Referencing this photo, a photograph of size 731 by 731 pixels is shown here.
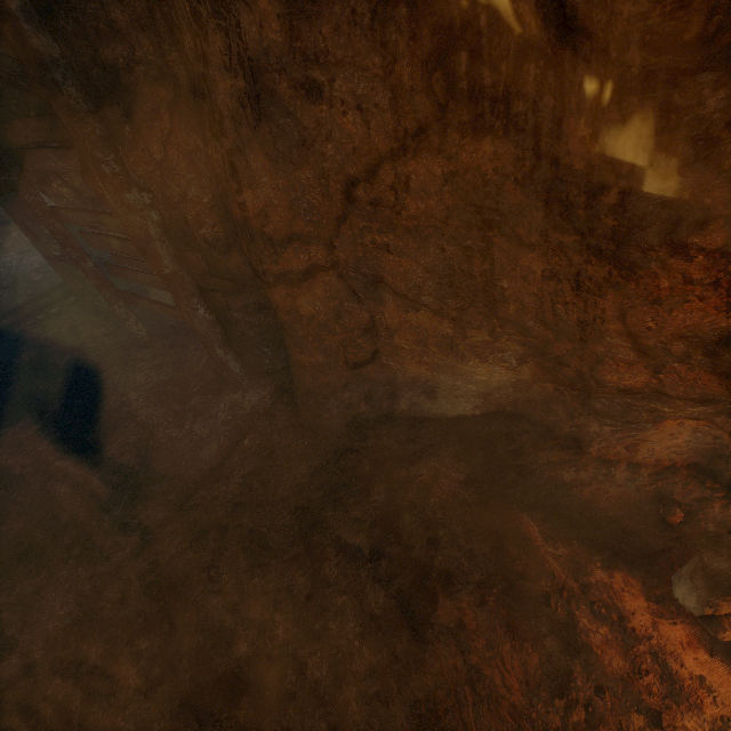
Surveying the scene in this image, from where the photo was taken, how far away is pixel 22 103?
418 centimetres

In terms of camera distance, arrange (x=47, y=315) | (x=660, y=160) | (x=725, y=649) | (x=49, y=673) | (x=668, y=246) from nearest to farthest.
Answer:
(x=660, y=160) → (x=668, y=246) → (x=725, y=649) → (x=49, y=673) → (x=47, y=315)

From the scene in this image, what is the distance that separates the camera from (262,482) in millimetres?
4098

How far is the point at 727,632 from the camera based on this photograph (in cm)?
255

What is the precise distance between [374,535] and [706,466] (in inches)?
120

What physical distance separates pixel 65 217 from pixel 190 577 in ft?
15.9

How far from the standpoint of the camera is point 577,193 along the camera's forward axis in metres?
1.92

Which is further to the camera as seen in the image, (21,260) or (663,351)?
(21,260)

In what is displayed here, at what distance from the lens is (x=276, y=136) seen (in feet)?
8.43

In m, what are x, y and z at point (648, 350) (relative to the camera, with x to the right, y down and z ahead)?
(1.80, -0.10, 2.33)

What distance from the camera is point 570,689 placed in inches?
97.8

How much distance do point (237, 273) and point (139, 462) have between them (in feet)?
8.84

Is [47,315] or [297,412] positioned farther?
[47,315]

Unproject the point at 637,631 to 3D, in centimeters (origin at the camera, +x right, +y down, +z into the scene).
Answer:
(201, 196, 270)

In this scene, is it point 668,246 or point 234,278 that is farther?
point 234,278

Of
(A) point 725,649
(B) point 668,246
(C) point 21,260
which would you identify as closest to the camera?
(B) point 668,246

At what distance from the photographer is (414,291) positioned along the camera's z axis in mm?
3223

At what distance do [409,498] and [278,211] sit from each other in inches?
116

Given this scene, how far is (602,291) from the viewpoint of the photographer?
218cm

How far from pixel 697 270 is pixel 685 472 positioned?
2530 mm

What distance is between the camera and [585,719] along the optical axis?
94.6 inches

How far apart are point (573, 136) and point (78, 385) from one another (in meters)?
7.10

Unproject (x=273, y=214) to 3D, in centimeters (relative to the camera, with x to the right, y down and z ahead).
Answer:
(-80, -131, 317)
